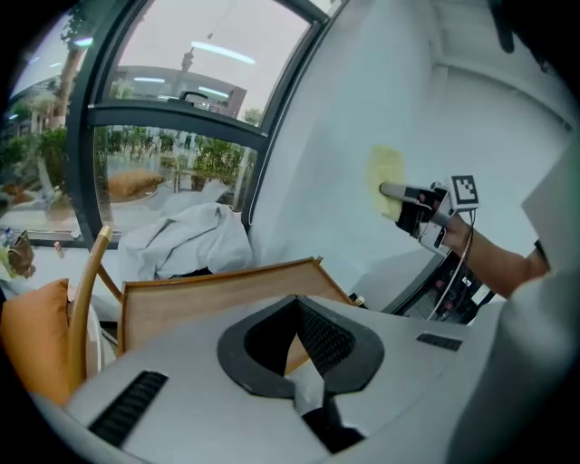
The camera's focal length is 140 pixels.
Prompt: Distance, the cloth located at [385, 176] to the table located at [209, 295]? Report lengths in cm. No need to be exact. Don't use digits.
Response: forty-nine centimetres

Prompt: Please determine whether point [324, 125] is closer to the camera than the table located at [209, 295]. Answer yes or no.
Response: no

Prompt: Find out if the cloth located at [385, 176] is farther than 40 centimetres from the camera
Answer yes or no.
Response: no

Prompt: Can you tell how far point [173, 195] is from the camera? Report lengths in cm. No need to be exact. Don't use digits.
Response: seventy-one centimetres

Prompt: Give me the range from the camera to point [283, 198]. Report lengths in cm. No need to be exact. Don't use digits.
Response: fifty-five centimetres

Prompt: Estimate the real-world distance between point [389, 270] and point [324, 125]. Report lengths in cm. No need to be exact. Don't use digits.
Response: one hundred nineteen centimetres

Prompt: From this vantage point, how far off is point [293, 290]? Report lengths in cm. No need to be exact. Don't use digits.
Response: forty-two centimetres

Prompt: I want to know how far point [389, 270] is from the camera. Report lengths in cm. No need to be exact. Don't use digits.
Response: one hundred two centimetres

